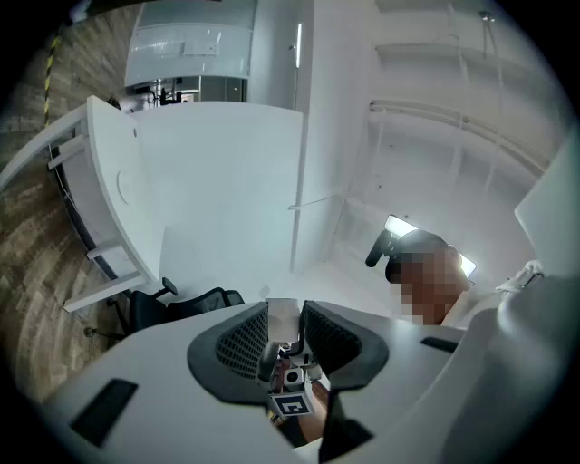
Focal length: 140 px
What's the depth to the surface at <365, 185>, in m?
2.075 m.

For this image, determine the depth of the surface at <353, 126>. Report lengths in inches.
62.2 in.

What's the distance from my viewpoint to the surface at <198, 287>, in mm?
1412 mm.

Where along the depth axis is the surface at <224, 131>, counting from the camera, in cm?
87.6 cm.

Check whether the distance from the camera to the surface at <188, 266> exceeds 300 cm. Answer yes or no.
No.

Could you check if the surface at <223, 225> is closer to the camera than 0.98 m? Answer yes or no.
No.

